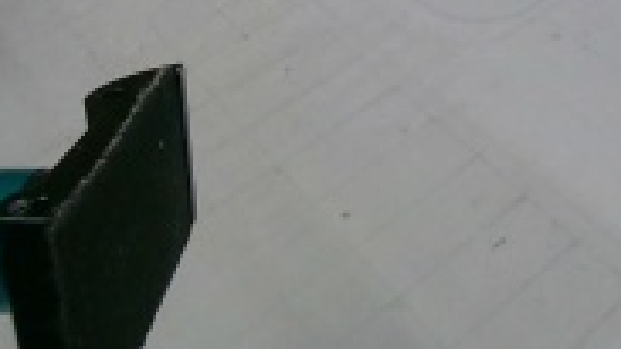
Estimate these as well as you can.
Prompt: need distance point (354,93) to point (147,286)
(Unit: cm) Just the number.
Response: 16.8

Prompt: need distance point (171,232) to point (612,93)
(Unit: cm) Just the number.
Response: 18.0

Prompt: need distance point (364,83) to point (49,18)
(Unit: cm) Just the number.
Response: 13.6

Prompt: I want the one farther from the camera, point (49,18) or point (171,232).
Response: point (49,18)

